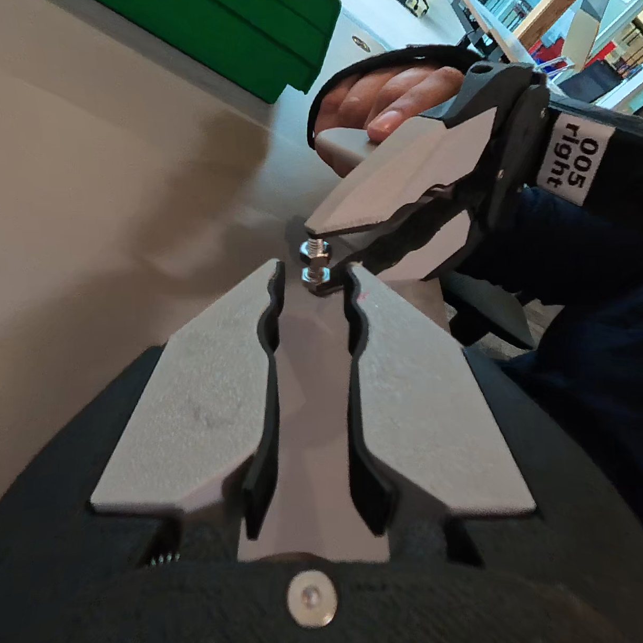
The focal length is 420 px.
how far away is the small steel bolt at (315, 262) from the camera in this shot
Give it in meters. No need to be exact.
It's about 0.14 m away.

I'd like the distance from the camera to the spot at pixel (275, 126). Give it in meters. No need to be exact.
About 0.36 m.

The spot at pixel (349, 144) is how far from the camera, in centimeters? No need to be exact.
Roughly 17 cm from the viewpoint.

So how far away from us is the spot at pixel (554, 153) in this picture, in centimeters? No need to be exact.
About 22 cm.

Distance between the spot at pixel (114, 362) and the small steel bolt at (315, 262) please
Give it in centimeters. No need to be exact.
10 cm or so.

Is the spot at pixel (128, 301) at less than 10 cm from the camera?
no

